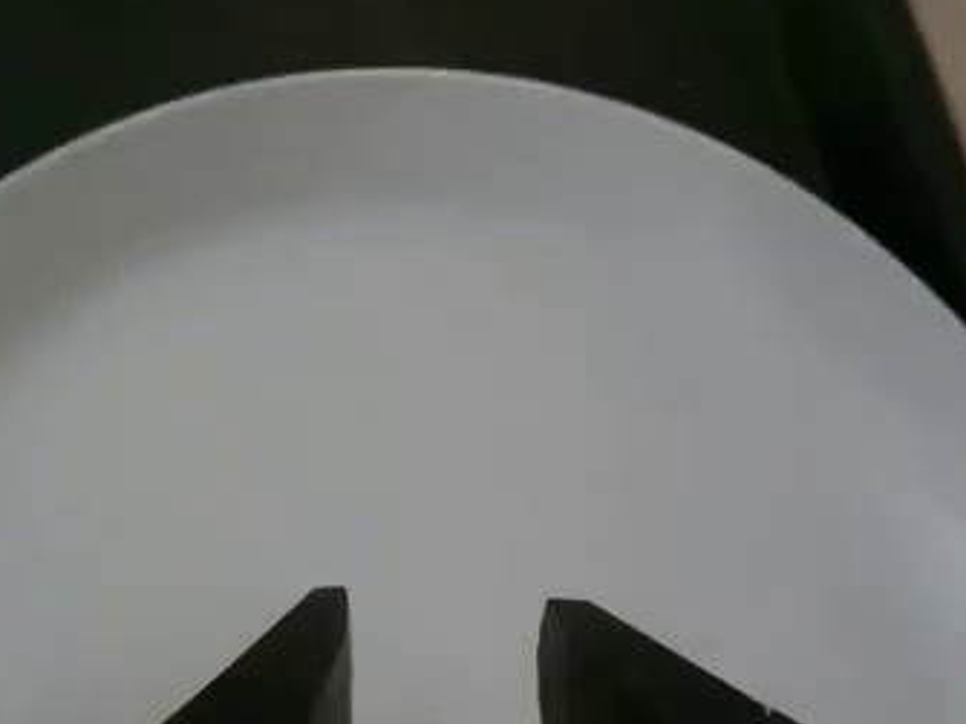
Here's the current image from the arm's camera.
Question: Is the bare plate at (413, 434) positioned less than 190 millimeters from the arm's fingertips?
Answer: yes

